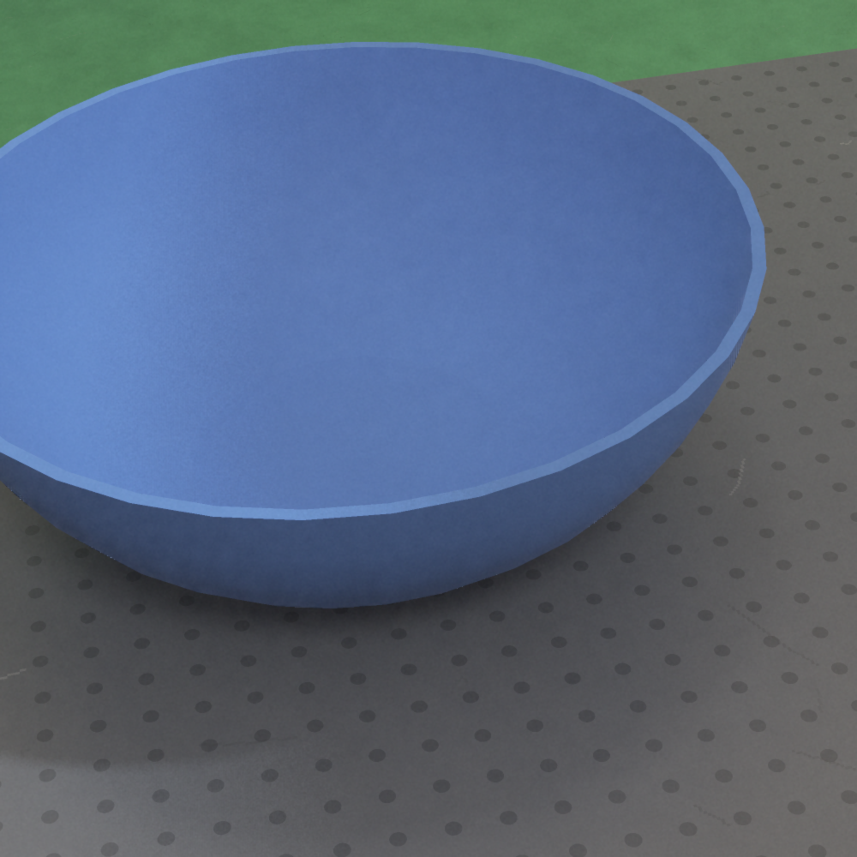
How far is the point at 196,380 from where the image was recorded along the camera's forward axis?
478 mm

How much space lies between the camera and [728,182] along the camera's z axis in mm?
430

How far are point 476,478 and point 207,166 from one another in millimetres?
118

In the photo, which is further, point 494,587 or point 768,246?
point 768,246

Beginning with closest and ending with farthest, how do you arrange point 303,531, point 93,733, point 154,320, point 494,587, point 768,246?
point 303,531 < point 93,733 < point 494,587 < point 154,320 < point 768,246

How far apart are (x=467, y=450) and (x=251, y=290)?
0.082m

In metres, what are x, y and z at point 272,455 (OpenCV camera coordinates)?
(-0.039, 0.007, 0.457)

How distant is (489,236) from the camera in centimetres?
49.3

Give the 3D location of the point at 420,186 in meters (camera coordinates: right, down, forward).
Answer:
(-0.002, -0.066, 0.499)

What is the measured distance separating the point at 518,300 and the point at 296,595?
14.1 cm

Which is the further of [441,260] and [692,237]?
[441,260]

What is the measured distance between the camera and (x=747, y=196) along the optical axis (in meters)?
0.424

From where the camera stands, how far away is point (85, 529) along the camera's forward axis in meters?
0.367

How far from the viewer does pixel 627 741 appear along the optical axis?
1.260 ft

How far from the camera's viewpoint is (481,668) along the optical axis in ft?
1.320

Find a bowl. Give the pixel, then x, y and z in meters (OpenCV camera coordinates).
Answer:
(359, 315), at (-0.019, -0.030, 0.496)

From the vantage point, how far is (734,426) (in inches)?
18.29

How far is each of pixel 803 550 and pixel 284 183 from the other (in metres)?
0.173
